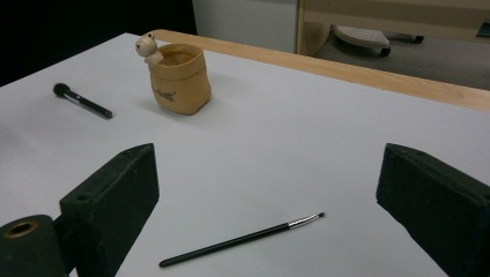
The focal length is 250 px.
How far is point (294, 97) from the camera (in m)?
0.372
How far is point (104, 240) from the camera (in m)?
0.063
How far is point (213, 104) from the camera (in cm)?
37.3
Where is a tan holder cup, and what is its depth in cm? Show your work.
Location: (180, 87)
Edge pixels: (172, 44), (186, 113)
Size in pixels = √((186 − 172)² + (113 − 44)²) = 70 px
Actual size ≈ 10.1 cm
Depth = focal length × actual size / size in pixels = 250 × 10.1 / 70 = 36.1 cm
